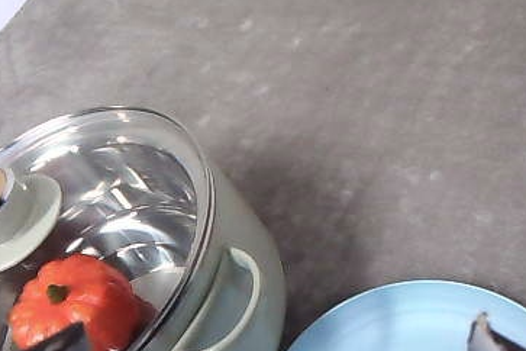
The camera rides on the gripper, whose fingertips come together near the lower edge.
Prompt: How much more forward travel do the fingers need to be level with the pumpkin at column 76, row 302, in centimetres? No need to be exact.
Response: 25 centimetres

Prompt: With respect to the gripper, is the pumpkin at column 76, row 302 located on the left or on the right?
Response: left

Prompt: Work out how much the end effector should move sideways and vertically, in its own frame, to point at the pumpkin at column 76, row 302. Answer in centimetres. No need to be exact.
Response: 13 centimetres to the left, 13 centimetres down

